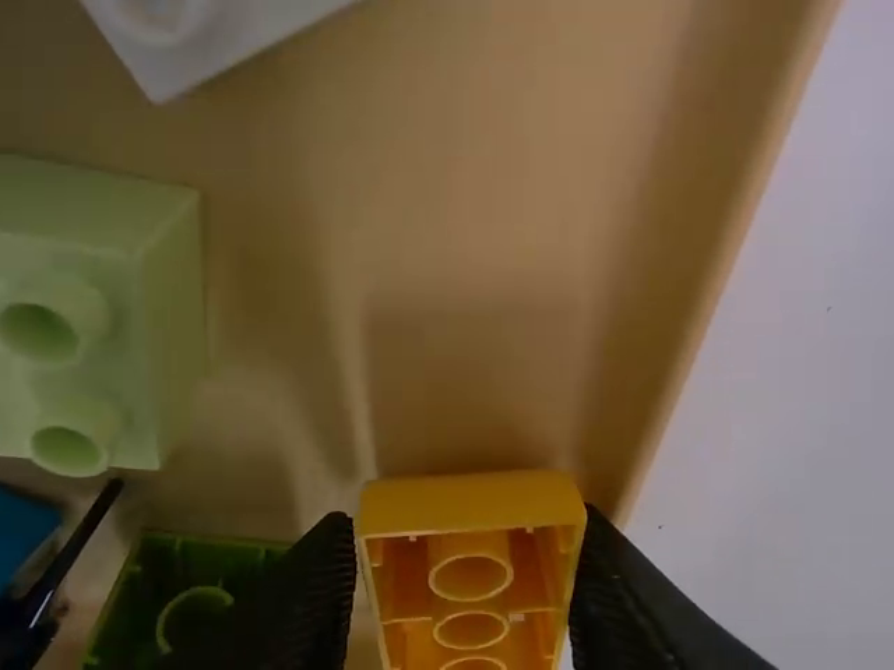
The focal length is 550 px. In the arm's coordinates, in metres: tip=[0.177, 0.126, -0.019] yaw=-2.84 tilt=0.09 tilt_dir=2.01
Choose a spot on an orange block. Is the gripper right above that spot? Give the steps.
Orange block: at (474, 507)
Going straight down, the gripper lands at: (461, 538)
Gap right in the picture ≈ 0.002 m
Gap up in the picture ≈ 0.020 m
Picture right, in the arm's axes = (cos(yaw), sin(yaw)) = (cos(-2.84), sin(-2.84)) = (-0.955, -0.297)
Picture up, in the arm's axes = (-sin(yaw), cos(yaw)) = (0.297, -0.955)
Move = gap right * picture right + gap up * picture up = 0.002 * (-0.955, -0.297) + 0.020 * (0.297, -0.955) = (0.004, -0.020) m
Goal = tip + move = (0.177, 0.126) + (0.004, -0.020) = (0.181, 0.106) m
Distance to move = sqrt(0.004^2 + (-0.020)^2) = 0.02040 m
Lined up (within 0.02 m)? 0.02040 >= 0.02, so no
